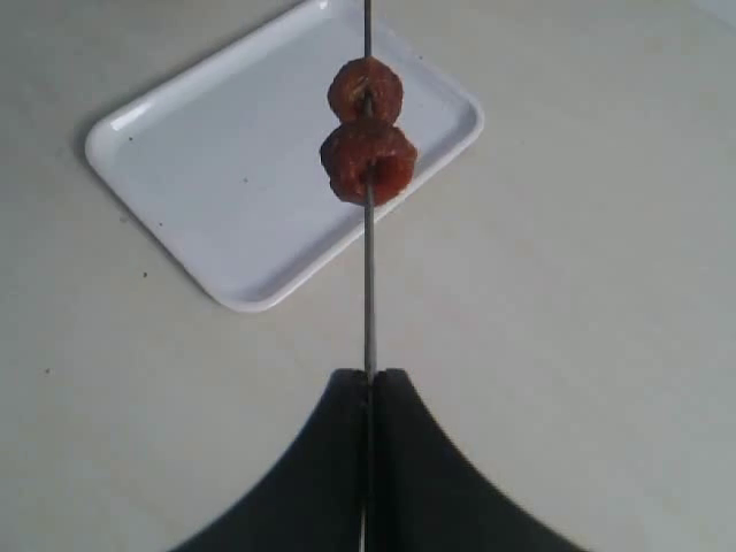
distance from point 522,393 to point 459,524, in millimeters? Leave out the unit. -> 315
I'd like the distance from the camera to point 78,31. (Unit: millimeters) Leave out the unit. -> 463
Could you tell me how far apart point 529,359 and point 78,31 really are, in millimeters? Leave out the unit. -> 431
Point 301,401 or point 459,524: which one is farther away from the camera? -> point 301,401
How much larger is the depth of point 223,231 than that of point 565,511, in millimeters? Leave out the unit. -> 62
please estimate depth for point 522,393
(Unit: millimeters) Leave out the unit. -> 362
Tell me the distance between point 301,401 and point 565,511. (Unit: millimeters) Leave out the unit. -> 167
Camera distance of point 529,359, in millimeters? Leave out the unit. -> 373
